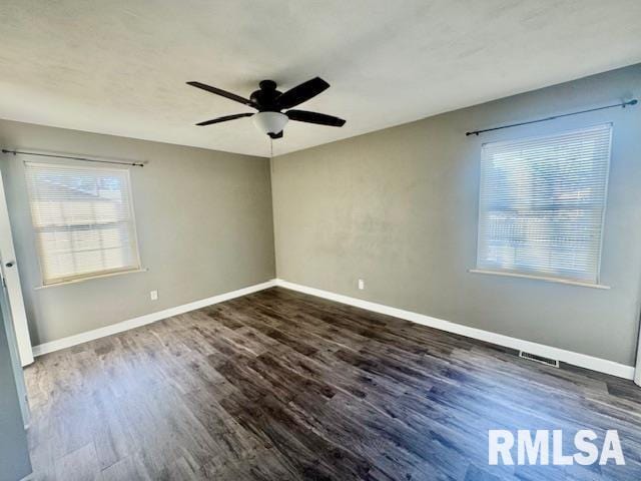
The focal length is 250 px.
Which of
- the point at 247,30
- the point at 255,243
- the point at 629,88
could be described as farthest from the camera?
the point at 255,243

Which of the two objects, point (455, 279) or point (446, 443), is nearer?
point (446, 443)

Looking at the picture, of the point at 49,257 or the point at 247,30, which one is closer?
the point at 247,30

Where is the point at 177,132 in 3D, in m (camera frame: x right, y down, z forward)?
(-1.78, -1.35, 3.18)

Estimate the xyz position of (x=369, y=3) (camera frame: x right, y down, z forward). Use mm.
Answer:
(244, -1190, 1276)

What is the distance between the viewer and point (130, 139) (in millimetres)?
3299

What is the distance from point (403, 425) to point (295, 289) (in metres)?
3.23

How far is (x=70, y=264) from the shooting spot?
297cm

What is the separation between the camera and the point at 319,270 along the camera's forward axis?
4.37 m

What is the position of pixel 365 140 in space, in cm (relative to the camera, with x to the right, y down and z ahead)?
(62, -139, 356)

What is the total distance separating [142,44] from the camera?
154cm

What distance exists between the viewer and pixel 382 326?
324cm

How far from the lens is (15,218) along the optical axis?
261 centimetres

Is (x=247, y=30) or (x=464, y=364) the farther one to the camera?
(x=464, y=364)

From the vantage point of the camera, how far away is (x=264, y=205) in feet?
15.9

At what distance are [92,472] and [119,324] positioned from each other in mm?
2247

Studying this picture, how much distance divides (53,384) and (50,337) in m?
0.86

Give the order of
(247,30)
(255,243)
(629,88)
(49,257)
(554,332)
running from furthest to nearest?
(255,243) > (49,257) > (554,332) > (629,88) > (247,30)

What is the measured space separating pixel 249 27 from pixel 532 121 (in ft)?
8.31

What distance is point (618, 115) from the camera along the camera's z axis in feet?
6.63

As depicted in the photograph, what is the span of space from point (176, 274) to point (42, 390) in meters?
1.80

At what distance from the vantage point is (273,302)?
13.8 ft

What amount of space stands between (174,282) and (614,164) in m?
5.00
